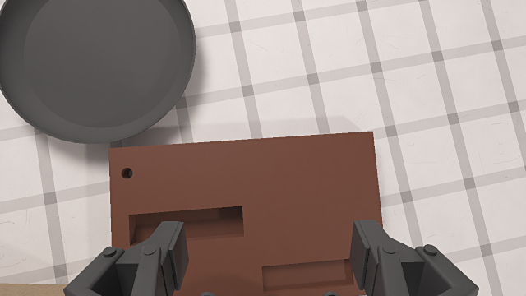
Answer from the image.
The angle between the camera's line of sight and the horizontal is 84 degrees.
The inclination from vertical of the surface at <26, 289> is 0 degrees.
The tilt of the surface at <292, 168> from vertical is 90 degrees.
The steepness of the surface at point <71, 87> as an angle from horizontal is 0 degrees.
